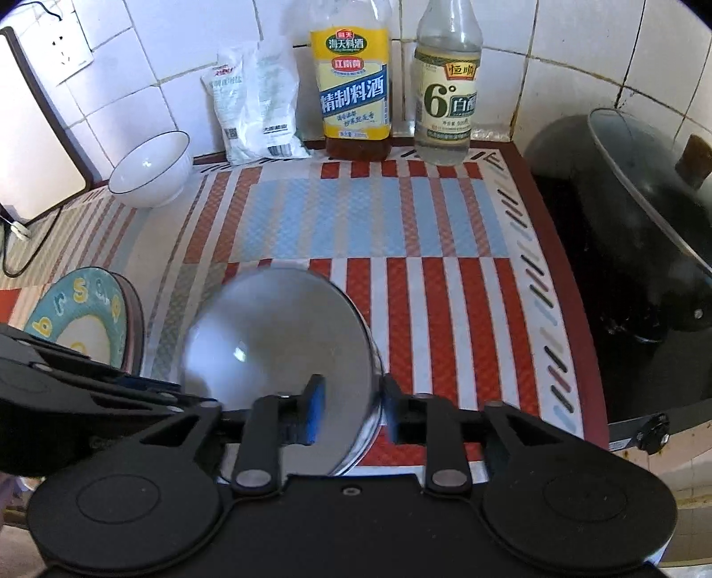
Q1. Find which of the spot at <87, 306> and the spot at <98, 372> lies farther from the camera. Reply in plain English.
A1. For the spot at <87, 306> versus the spot at <98, 372>, the deeper object is the spot at <87, 306>.

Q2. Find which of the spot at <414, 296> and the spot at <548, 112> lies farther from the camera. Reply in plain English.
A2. For the spot at <414, 296> versus the spot at <548, 112>, the deeper object is the spot at <548, 112>.

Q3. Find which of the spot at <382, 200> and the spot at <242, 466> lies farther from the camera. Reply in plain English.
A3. For the spot at <382, 200> versus the spot at <242, 466>, the deeper object is the spot at <382, 200>.

